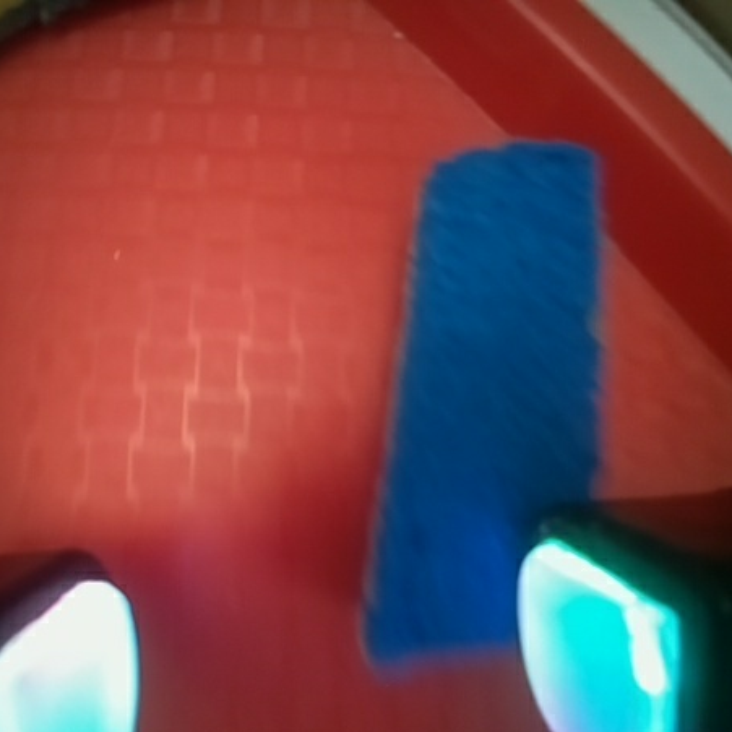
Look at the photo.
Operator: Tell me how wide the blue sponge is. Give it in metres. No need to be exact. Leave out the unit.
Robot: 0.04
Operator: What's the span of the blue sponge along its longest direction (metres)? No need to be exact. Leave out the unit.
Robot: 0.10
